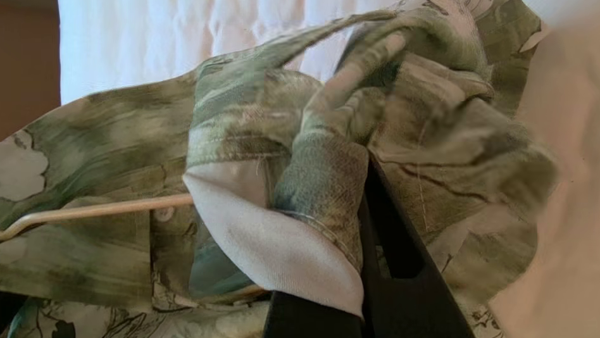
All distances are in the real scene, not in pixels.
The segment joining the point at <559, 129> and the point at <200, 0> has a length of 39.9 cm.
The real-world distance between the point at <74, 6> and the point at <564, 40> is approximately 68.8 cm.
In this image, the depth of the point at <74, 6> is roughly 65.3 cm.
In camera coordinates, the point at <170, 21> has a depth of 51.8 cm.
